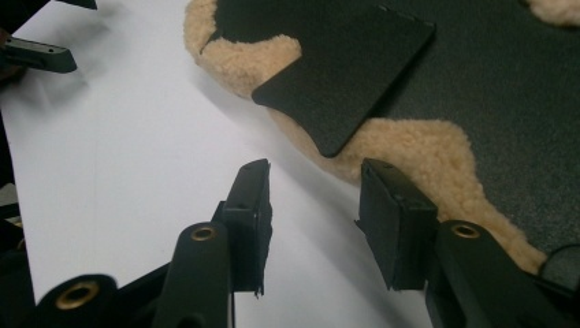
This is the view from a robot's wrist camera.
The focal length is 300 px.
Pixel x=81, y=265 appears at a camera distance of 6.7 in.
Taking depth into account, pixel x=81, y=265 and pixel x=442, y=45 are 8.5 in apart.
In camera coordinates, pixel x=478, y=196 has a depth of 3.2 in.
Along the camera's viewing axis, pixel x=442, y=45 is 4.7 in out.
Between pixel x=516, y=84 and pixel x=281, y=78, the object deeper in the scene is pixel x=281, y=78.
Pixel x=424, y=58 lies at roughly 4.8 in from the camera.
